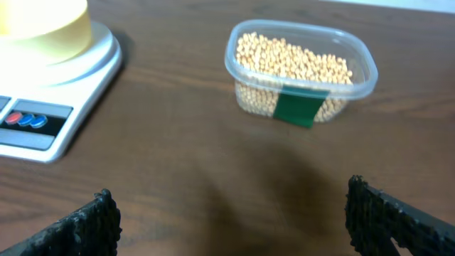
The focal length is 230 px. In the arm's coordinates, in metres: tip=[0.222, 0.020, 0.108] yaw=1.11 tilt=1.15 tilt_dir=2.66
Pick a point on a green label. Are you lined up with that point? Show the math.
Green label: at (295, 109)
Spot straight below the gripper: below the image
Gap right in the image ≈ 0.080 m
Gap up in the image ≈ 0.149 m
Image right, in the arm's axes = (cos(yaw), sin(yaw)) = (cos(1.11), sin(1.11)) = (0.445, 0.896)
Image up, in the arm's axes = (-sin(yaw), cos(yaw)) = (-0.896, 0.445)
Move = gap right * image right + gap up * image up = 0.080 * (0.445, 0.896) + 0.149 * (-0.896, 0.445) = (-0.098, 0.138) m
New position = tip + move = (0.222, 0.020) + (-0.098, 0.138) = (0.124, 0.158) m
Length of the move = sqrt((-0.098)^2 + 0.138^2) = 0.169 m
Lined up (within 0.02 m)? 0.169 >= 0.02, so no
